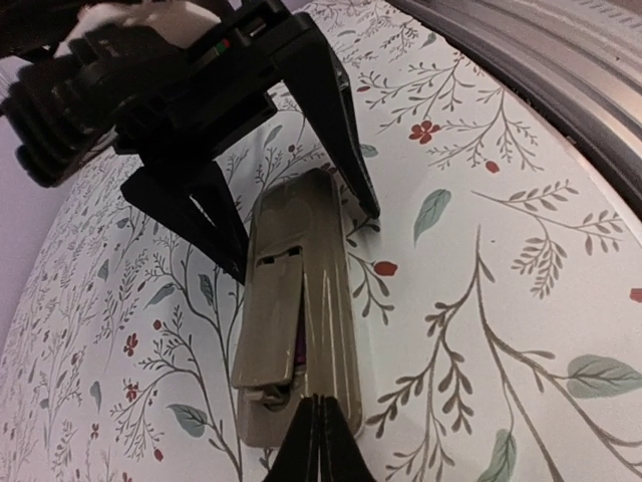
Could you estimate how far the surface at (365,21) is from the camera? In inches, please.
Approximately 12.7 inches.
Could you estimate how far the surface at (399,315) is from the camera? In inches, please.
Approximately 5.0 inches.
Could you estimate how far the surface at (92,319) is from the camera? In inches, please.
Approximately 9.7 inches.
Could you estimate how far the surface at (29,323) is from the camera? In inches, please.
Approximately 13.4 inches.
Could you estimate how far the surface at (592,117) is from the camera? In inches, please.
Approximately 5.0 inches.
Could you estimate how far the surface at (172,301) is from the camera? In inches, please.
Approximately 8.0 inches.
